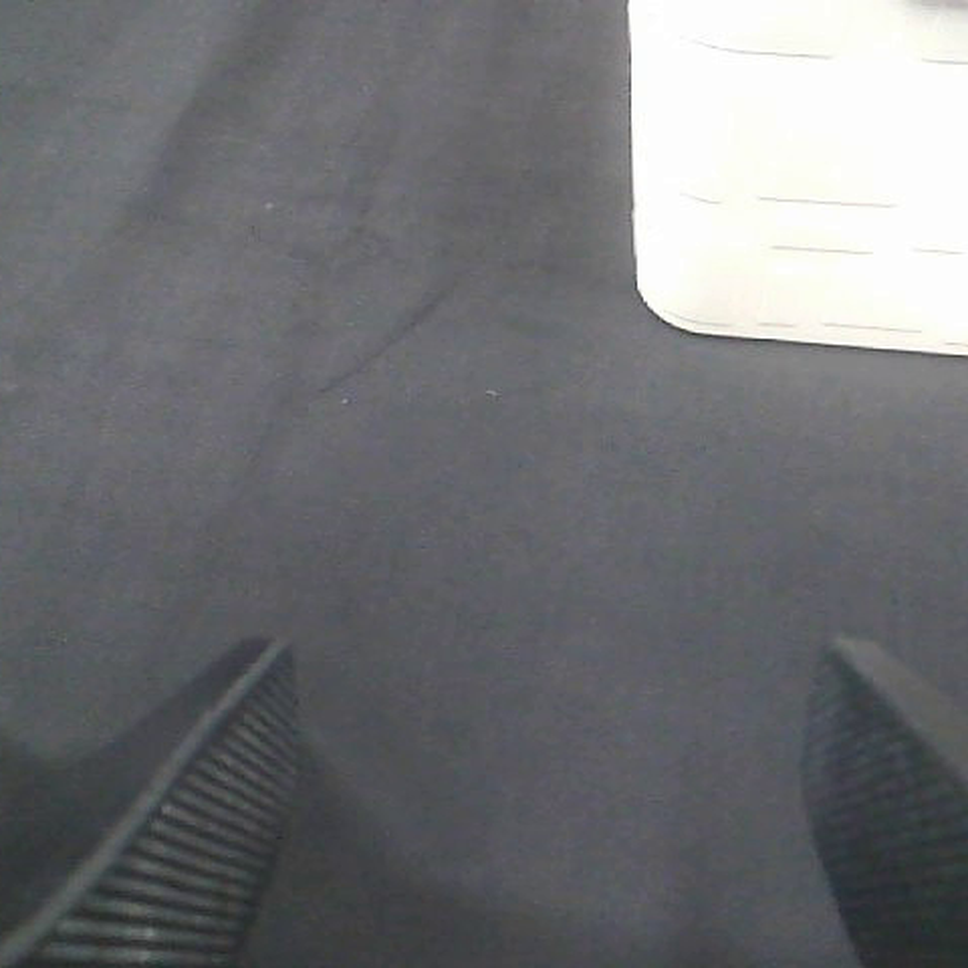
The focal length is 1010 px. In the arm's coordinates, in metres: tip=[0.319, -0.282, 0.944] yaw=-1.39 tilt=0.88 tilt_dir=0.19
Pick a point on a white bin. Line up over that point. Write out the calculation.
White bin: pixel (896, 182)
Going straight down, the gripper lands at: (536, 896)
Error right in the image ≈ 0.115 m
Error up in the image ≈ 0.205 m
Image right, in the arm's axes = (cos(yaw), sin(yaw)) = (cos(-1.39), sin(-1.39)) = (0.180, -0.984)
Image up, in the arm's axes = (-sin(yaw), cos(yaw)) = (0.984, 0.180)
Move = error right × image right + error up × image up = 0.115 × (0.180, -0.984) + 0.205 × (0.984, 0.180) = (0.222, -0.076) m
New position = tip + move = (0.319, -0.282) + (0.222, -0.076) = (0.541, -0.358) m
Distance to move = √(0.222² + (-0.076)²) = 0.235 m
Lined up already (within 0.02 m)? 0.235 ≥ 0.02, so no
